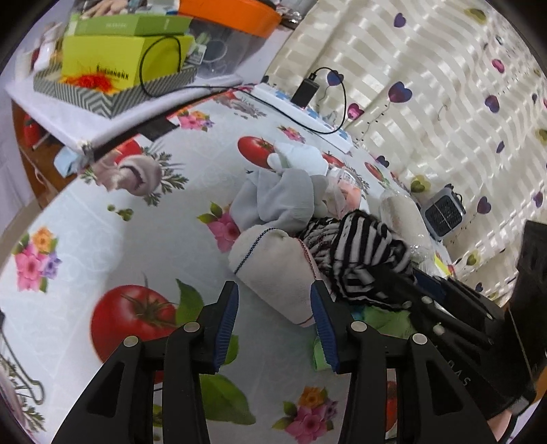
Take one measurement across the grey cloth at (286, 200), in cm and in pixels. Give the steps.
Real span ≈ 8.0 cm
Opposite edges: (235, 198), (322, 203)
Apparent span = √((322 − 235)² + (203 − 198)²) = 87 px
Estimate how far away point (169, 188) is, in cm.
17.1
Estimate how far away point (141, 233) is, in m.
0.138
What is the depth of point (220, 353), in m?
0.071
